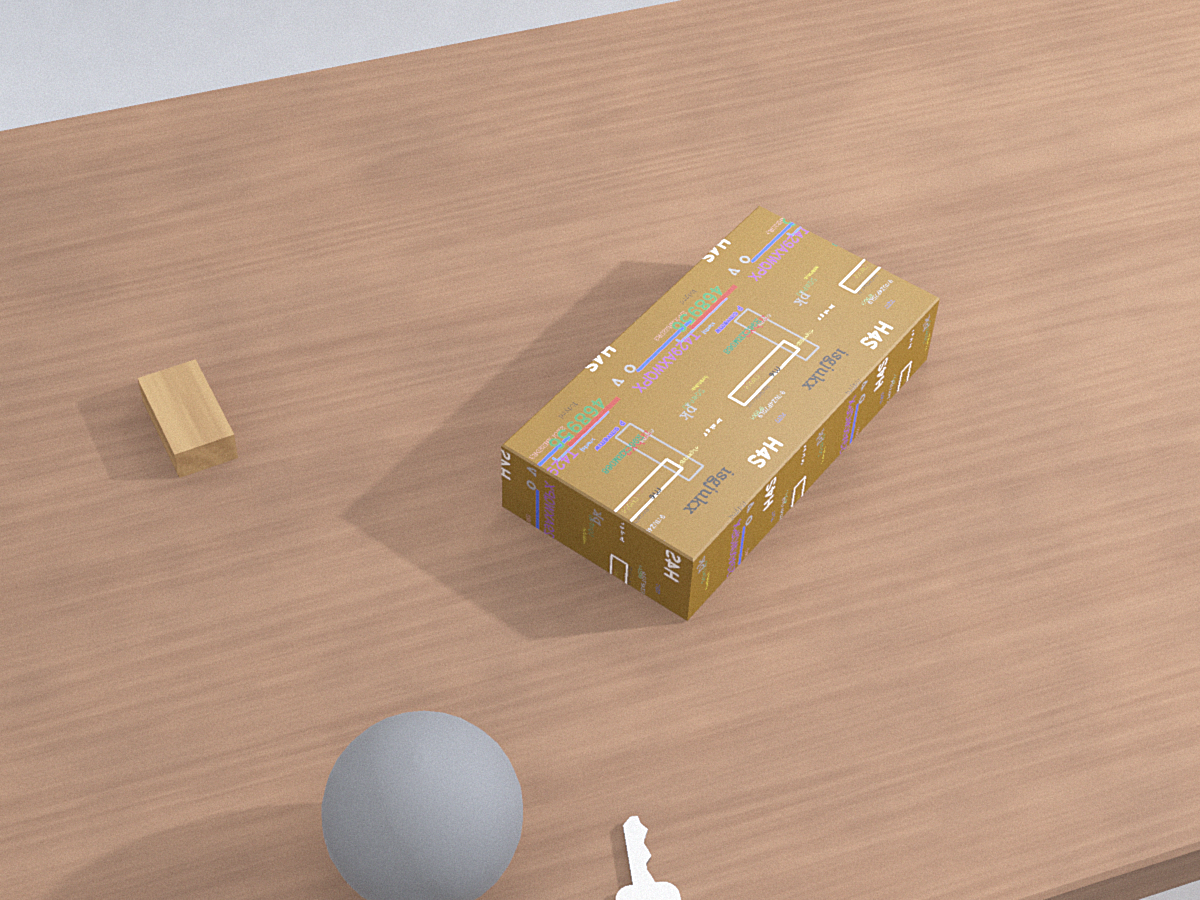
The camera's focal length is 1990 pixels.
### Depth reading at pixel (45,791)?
Measured from the camera, pixel (45,791) is 701 mm away.

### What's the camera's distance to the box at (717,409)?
Seen from the camera, the box at (717,409) lies at a depth of 778 mm.

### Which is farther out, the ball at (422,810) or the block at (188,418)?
Given the ball at (422,810) and the block at (188,418), the farther one from the lens is the block.

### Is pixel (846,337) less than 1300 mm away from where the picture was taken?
yes

